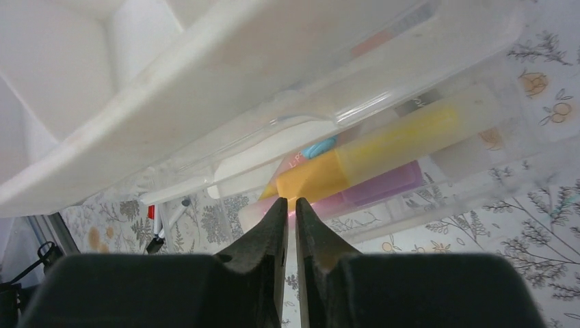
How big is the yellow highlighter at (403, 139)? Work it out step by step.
True size ≈ 12.8 cm
Opposite edges: (278, 194), (496, 100)
Apparent size = √((496 − 278)² + (194 − 100)²) = 237 px
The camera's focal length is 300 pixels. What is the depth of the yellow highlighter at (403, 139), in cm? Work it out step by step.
Distance = focal length × true size ÷ apparent size = 300 × 12.8 ÷ 237 = 16.2 cm
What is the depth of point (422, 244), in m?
0.24
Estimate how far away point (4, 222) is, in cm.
70.6
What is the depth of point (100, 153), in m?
0.09
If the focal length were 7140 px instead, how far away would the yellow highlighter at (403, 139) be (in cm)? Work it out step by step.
Distance = focal length × true size ÷ apparent size = 7140 × 12.8 ÷ 237 = 385.6 cm
